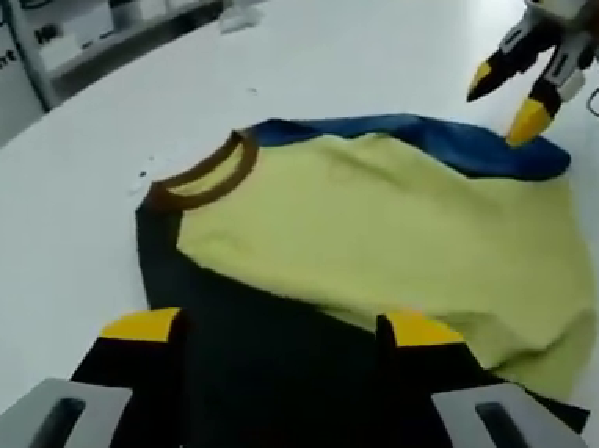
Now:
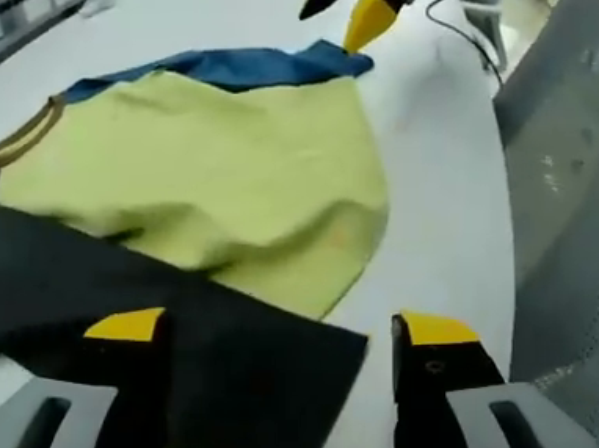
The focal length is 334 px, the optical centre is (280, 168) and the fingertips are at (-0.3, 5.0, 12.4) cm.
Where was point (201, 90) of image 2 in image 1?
[436, 168]
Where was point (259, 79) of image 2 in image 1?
[486, 165]
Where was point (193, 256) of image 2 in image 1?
[482, 357]
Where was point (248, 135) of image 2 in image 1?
[491, 231]
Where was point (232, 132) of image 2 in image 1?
[475, 225]
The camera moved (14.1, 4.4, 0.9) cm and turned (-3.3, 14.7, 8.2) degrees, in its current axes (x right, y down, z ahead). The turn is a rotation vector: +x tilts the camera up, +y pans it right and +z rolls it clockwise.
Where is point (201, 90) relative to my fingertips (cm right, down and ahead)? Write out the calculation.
In image 1: (436, 168)
Lens distortion: too large to triangulate
Depth ≈ 29.6 cm
Right of the camera ≈ -7.3 cm
Down from the camera ≈ -7.2 cm
From the fingertips = (right, down, depth) - fingertips = (-7.3, -7.2, 29.6) - (-0.3, 5.0, 12.4) = (-7.0, -12.2, 17.2) cm
Between the fingers? no
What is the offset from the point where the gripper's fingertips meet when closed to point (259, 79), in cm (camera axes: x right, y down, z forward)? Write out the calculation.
In image 1: (486, 165)
Lens distortion: too large to triangulate
Depth ≈ 31.7 cm
Right of the camera ≈ -2.1 cm
Down from the camera ≈ -8.7 cm
From the fingertips = (right, down, depth) - fingertips = (-2.1, -8.7, 31.7) - (-0.3, 5.0, 12.4) = (-1.8, -13.7, 19.3) cm
Between the fingers? no
